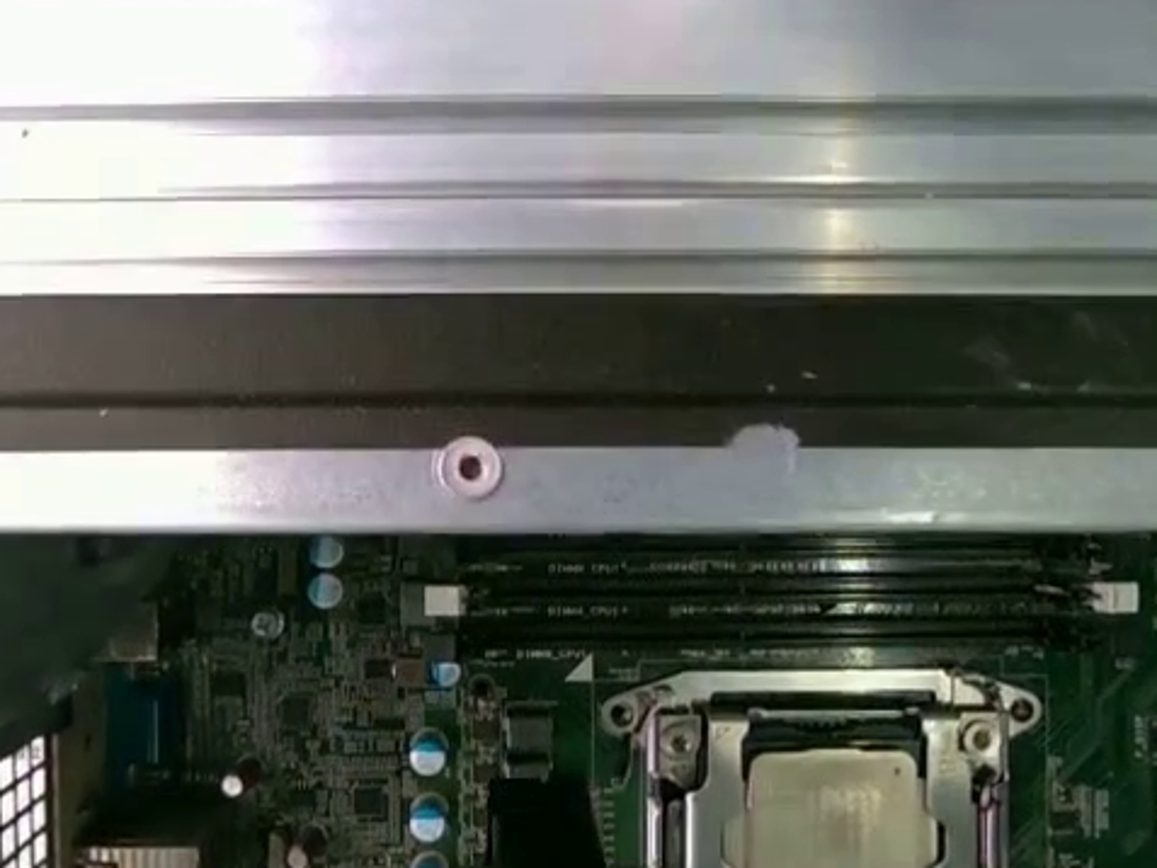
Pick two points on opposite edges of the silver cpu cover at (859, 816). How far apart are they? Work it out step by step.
True size ≈ 8.2 cm
Endpoints: (645, 814), (1004, 818)
Apparent size = √((1004 - 645)² + (818 - 814)²) = 359 px
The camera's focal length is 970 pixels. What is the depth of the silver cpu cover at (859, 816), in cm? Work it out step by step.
Distance = focal length × true size / apparent size = 970 × 8.2 / 359 = 22.2 cm
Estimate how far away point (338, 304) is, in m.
0.074
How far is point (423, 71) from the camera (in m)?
0.246
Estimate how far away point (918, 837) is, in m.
0.216
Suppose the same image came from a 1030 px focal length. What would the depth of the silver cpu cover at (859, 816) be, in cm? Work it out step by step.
Distance = focal length × true size / apparent size = 1030 × 8.2 / 359 = 23.5 cm
